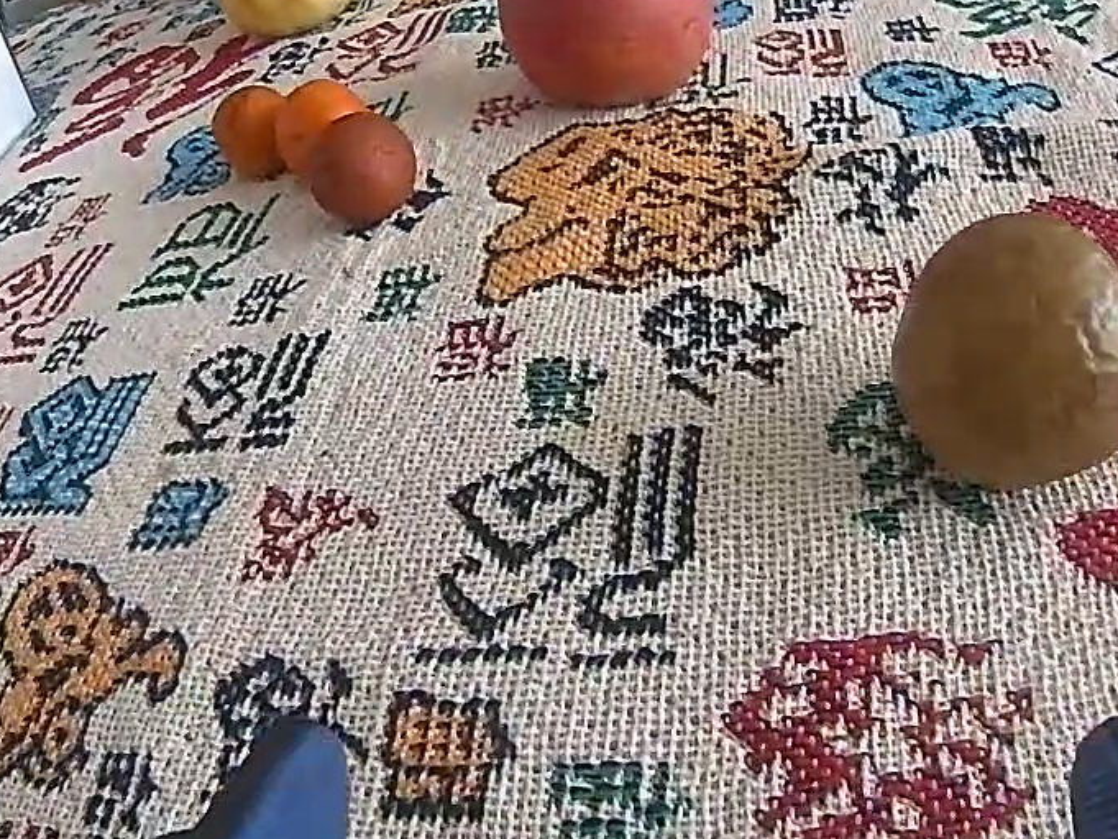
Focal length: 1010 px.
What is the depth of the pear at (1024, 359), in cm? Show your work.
Real span ≈ 4.5 cm
Edge pixels: (950, 239), (1092, 467)
Apparent span = √((1092 − 950)² + (467 − 239)²) = 269 px
Depth = focal length × real span / apparent span = 1010 × 4.5 / 269 = 16.9 cm
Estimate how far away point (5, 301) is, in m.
0.279
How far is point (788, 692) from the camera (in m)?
0.156
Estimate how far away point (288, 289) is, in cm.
25.3
